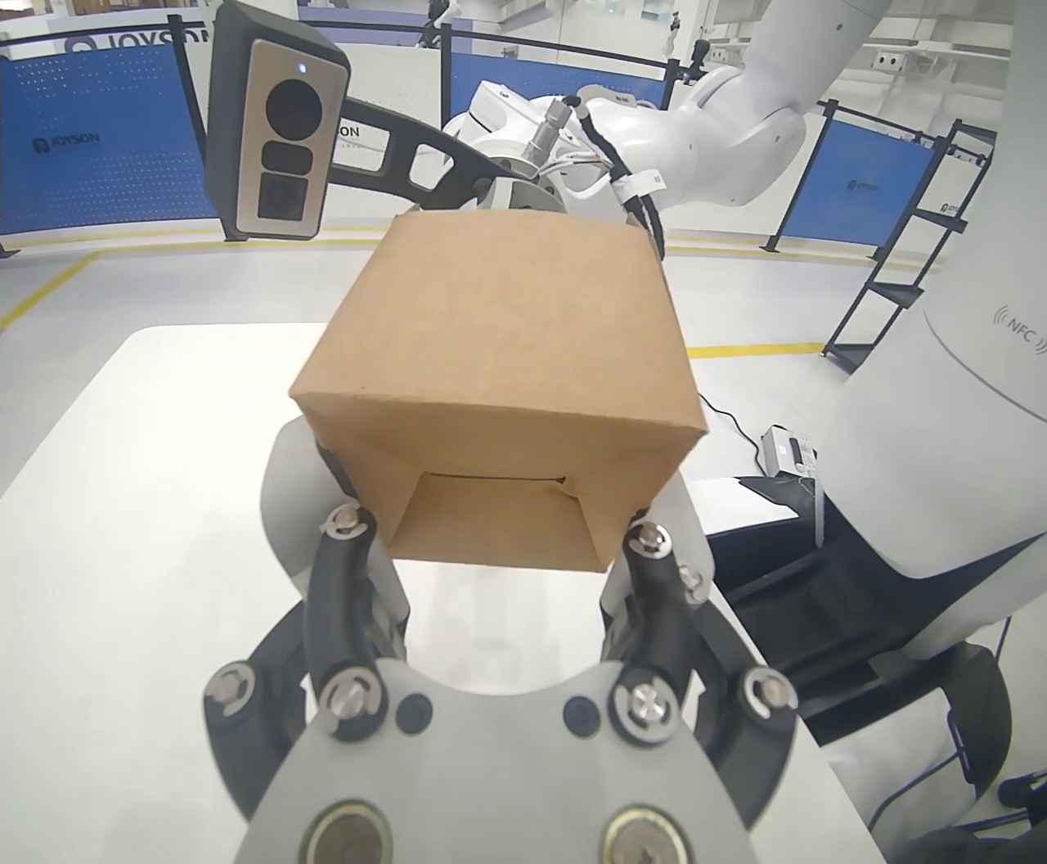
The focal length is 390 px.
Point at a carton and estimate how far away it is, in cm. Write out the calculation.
Position in the image: (498, 344)
Endpoints: (297, 377), (698, 398)
Span in pixels = √((698 − 297)² + (398 − 377)²) = 402 px
Actual span ≈ 8.1 cm
Distance = focal length × actual span / span in pixels = 390 × 8.1 / 402 = 7.9 cm
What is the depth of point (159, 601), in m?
0.262
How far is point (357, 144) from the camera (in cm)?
231.0
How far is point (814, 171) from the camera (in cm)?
294.6
